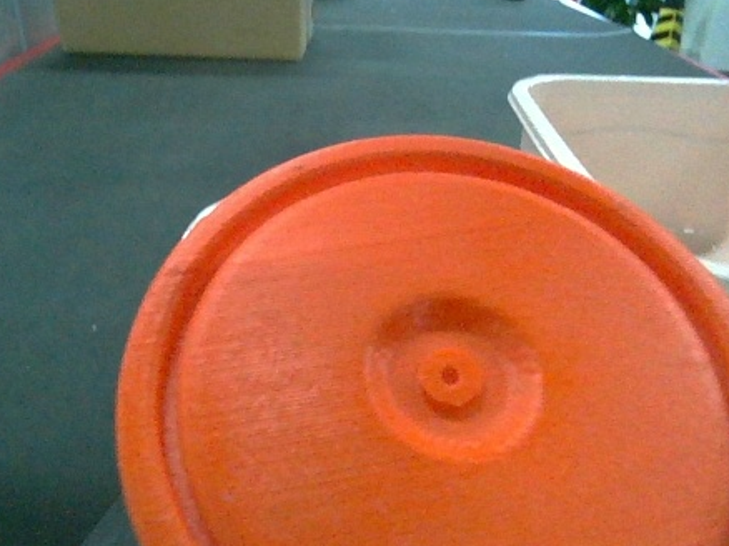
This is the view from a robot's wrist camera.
Does the point at (x=237, y=283) or the point at (x=24, y=378) sit farther from the camera? the point at (x=24, y=378)
I'm trying to tell which is farther from the camera, the point at (x=556, y=109) or the point at (x=613, y=282). the point at (x=556, y=109)
From where this photo was taken, how far away is the point at (x=418, y=370)? around 70 mm
What depth does the camera see the point at (x=686, y=345) at? around 69 mm
Depth reading at the point at (x=558, y=202)? around 71 mm
